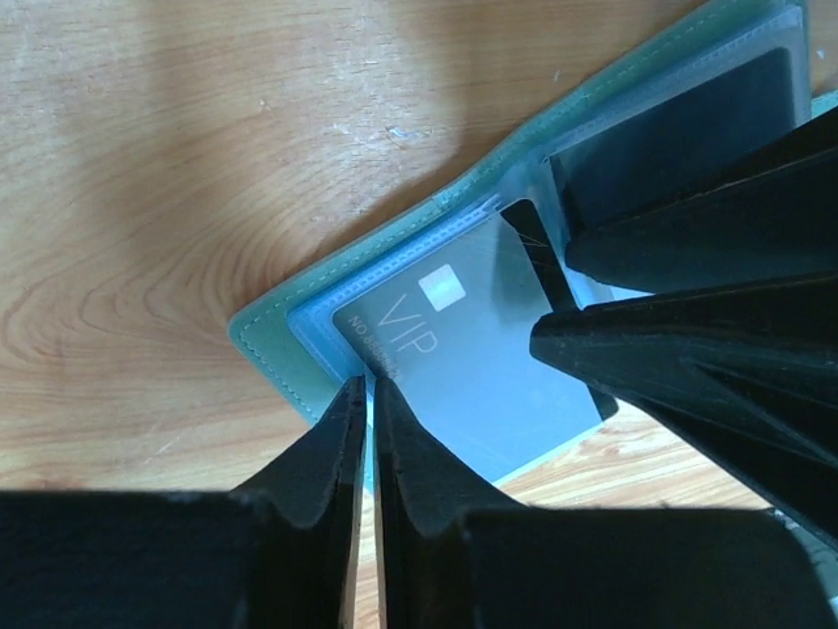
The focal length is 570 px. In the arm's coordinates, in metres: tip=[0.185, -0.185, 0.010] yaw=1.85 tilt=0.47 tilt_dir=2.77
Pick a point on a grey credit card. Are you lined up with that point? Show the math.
Grey credit card: at (437, 326)
Spot straight below the gripper: (360, 371)
Error right in the image ≈ 0.018 m
Error up in the image ≈ 0.018 m
Image right, in the arm's axes = (cos(yaw), sin(yaw)) = (cos(1.85), sin(1.85)) = (-0.276, 0.961)
Image up, in the arm's axes = (-sin(yaw), cos(yaw)) = (-0.961, -0.276)
Move = error right × image right + error up × image up = 0.018 × (-0.276, 0.961) + 0.018 × (-0.961, -0.276) = (-0.022, 0.012) m
New position = tip + move = (0.185, -0.185) + (-0.022, 0.012) = (0.163, -0.173) m
Distance to move = √((-0.022)² + 0.012²) = 0.025 m
Lined up (within 0.02 m)? 0.025 ≥ 0.02, so no
